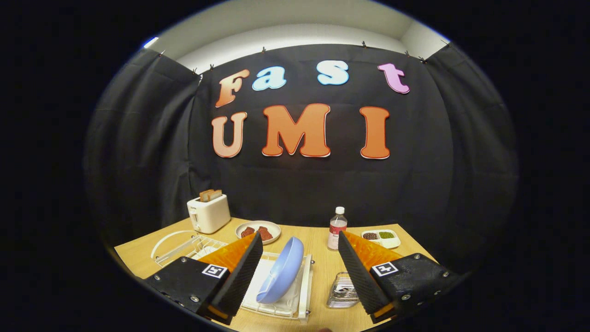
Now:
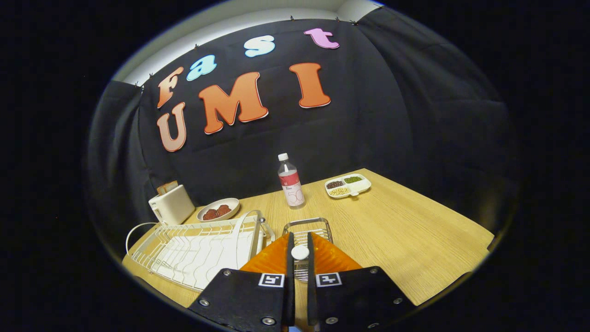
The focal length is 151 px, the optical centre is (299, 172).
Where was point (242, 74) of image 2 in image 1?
[312, 102]
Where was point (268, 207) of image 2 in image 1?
[307, 241]
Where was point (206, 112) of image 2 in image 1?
[268, 132]
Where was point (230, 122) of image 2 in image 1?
[290, 152]
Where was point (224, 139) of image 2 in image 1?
[279, 165]
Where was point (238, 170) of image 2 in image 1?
[285, 198]
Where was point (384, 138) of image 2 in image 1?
[422, 197]
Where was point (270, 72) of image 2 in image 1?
[340, 109]
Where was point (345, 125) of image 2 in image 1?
[394, 180]
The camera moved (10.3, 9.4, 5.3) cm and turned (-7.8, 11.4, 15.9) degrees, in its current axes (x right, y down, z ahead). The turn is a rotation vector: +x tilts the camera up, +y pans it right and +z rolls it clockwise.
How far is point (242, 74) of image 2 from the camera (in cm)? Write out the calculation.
In image 1: (312, 102)
Lens distortion: too large to triangulate
Estimated depth ~ 55.3 cm
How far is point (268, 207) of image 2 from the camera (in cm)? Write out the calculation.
In image 1: (307, 241)
Lens distortion: too large to triangulate
Estimated depth ~ 50.0 cm
